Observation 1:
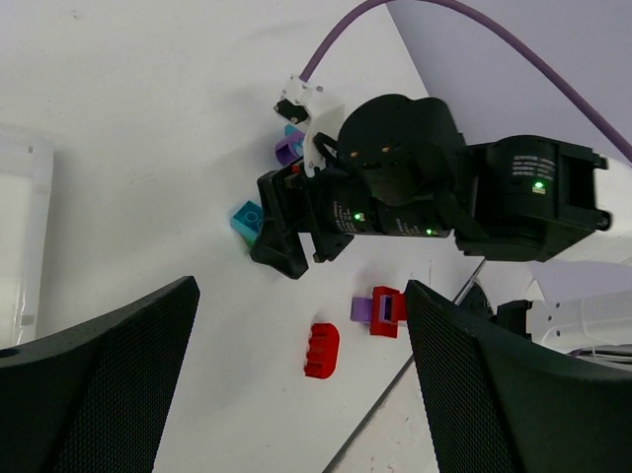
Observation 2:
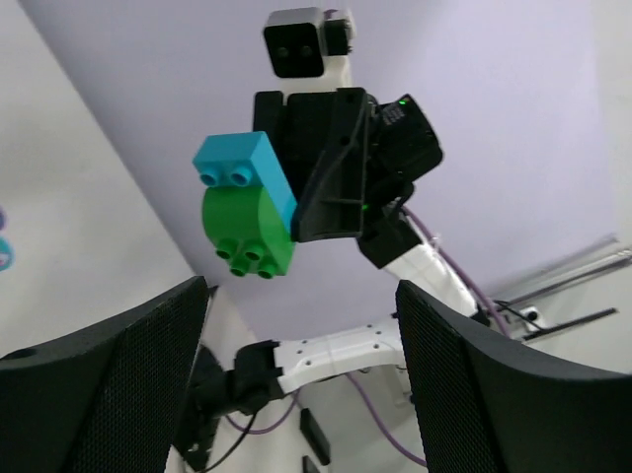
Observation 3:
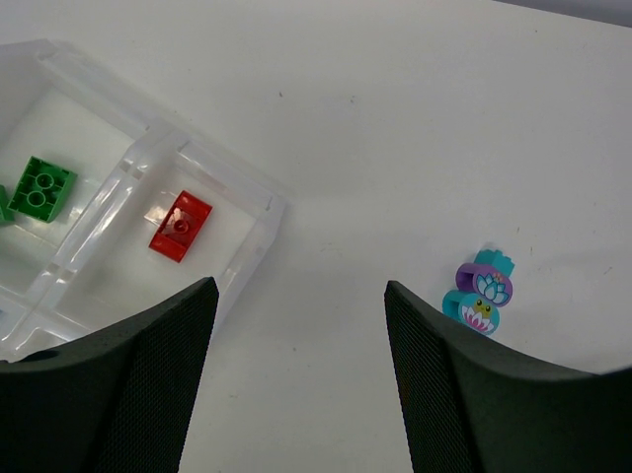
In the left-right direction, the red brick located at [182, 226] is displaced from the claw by 4.6 in left.
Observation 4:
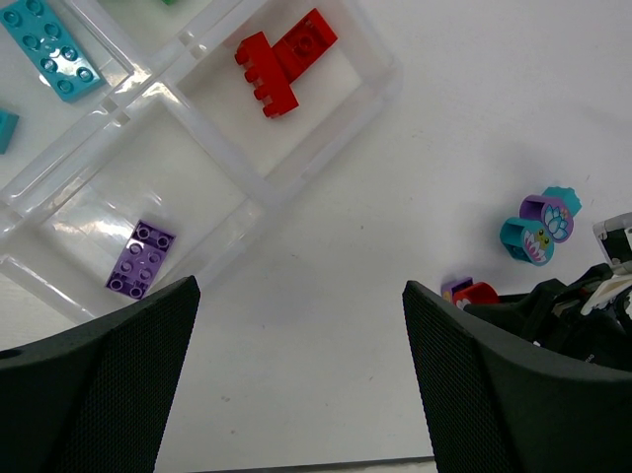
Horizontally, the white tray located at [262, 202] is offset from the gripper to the left.
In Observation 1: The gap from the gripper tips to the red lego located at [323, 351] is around 12.4 in.
